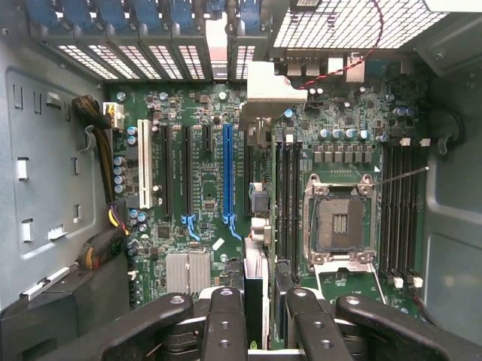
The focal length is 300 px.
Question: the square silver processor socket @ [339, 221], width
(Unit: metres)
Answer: 0.078 m

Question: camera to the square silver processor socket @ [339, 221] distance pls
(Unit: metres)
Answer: 0.308 m

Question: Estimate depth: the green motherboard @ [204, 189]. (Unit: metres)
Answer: 0.301 m

